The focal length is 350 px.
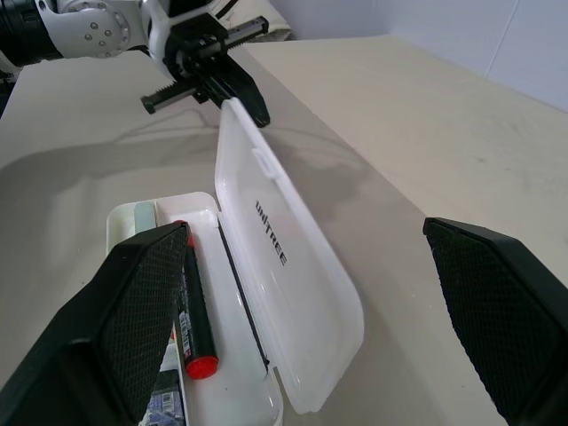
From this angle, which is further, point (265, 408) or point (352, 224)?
point (352, 224)

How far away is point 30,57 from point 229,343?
0.977 ft

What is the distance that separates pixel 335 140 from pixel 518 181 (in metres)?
0.216

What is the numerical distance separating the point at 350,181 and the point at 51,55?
0.305 m

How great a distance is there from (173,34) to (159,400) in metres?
0.259

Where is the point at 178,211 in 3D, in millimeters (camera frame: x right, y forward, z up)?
(-91, 316, 1)

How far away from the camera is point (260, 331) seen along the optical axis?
0.738ft

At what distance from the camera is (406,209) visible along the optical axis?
0.345 metres

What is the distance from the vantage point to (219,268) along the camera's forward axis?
27.0cm

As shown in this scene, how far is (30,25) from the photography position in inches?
11.14

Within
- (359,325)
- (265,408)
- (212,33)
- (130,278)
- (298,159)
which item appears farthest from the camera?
(298,159)

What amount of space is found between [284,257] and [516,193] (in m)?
0.318

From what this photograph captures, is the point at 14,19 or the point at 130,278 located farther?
the point at 14,19

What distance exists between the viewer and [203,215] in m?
0.315

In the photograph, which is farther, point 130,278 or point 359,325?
point 359,325

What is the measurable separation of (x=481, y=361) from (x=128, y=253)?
78 mm

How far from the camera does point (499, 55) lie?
698 mm

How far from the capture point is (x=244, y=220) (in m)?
0.248

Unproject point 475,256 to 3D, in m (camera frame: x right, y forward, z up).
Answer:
(0.043, 0.076, -0.010)

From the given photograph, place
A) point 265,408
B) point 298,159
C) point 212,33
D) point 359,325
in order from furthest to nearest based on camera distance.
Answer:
point 298,159 > point 212,33 > point 265,408 > point 359,325

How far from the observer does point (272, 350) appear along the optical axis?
0.686 feet

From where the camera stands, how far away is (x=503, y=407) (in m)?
0.067

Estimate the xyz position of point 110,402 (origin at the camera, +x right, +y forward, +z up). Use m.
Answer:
(-0.029, 0.060, -0.033)
